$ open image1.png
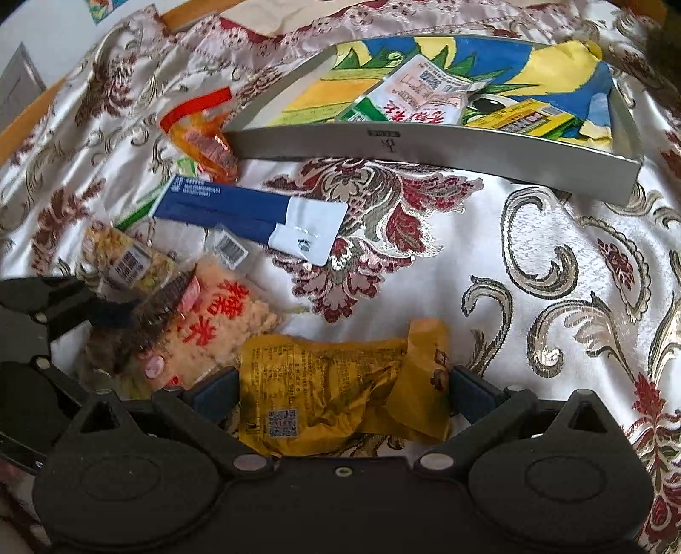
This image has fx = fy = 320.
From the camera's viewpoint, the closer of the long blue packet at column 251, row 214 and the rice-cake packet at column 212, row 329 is the rice-cake packet.
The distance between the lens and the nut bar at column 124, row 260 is 20.6 centimetres.
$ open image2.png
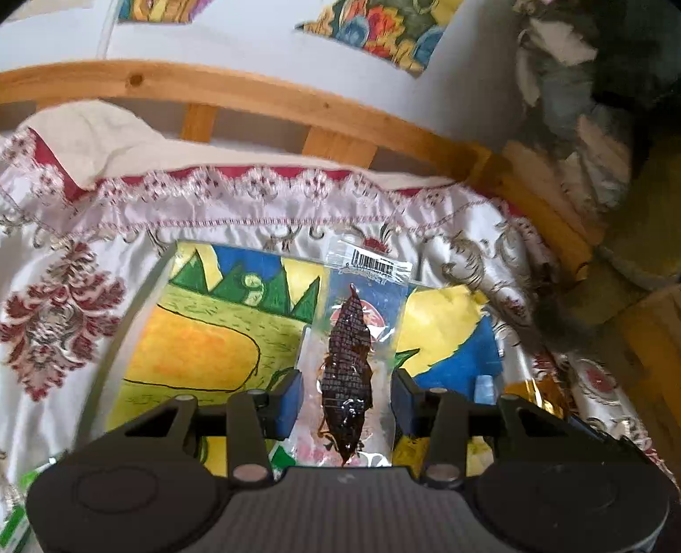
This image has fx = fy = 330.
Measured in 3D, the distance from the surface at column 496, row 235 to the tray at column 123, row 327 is 46.6 centimetres.
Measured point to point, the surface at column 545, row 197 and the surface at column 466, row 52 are 31.4 centimetres apart.
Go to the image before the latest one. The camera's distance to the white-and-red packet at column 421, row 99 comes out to 24.9 centimetres.
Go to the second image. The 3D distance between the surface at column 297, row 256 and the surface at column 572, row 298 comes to 32.6 centimetres.
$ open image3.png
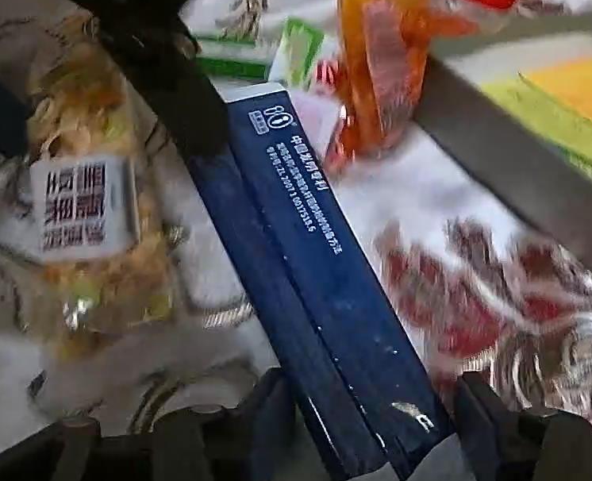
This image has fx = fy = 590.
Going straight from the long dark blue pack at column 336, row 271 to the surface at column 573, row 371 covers 8.4 centimetres.
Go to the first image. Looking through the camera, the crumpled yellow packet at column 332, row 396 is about 13.9 centimetres away.
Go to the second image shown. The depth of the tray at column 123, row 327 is 24.4 centimetres.
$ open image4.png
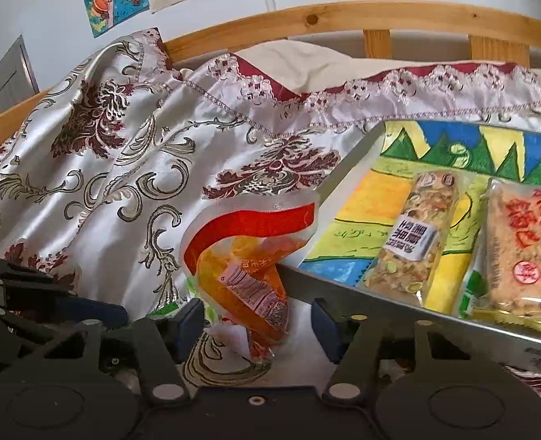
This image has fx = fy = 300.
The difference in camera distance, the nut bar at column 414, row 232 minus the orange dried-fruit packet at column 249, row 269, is 2.4 centimetres.
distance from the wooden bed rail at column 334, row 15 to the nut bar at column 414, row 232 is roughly 44.4 centimetres
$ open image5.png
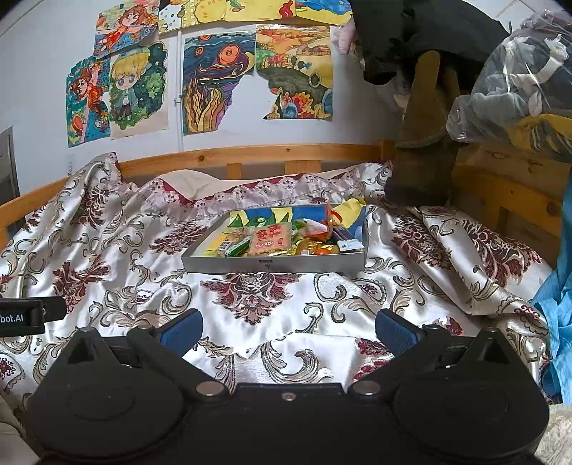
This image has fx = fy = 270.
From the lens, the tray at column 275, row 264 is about 46.7 centimetres away.
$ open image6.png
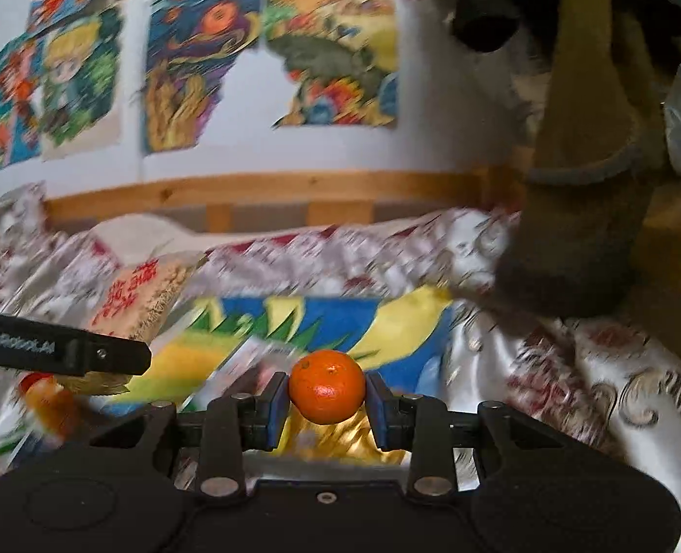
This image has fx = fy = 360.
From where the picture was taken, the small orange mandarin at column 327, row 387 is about 12.3 centimetres away.
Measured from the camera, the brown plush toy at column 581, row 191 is 25.8 centimetres away.
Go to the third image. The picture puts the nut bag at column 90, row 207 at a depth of 16.3 centimetres.
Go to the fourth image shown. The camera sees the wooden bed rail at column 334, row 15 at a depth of 43.2 centimetres.
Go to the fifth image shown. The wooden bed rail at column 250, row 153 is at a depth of 84.7 centimetres.
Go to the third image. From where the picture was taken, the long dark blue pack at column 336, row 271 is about 15.8 centimetres away.
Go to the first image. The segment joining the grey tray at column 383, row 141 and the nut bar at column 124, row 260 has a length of 21.5 centimetres.
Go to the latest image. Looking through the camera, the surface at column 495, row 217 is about 49.1 centimetres away.
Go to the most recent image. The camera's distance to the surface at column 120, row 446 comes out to 6.7 centimetres.
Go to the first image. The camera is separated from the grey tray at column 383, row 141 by 20.3 centimetres.
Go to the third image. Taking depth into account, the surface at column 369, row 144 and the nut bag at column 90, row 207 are 12.4 centimetres apart.
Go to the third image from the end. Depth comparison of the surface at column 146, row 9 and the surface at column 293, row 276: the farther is the surface at column 146, row 9.
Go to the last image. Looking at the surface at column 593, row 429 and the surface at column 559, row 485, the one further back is the surface at column 593, row 429.
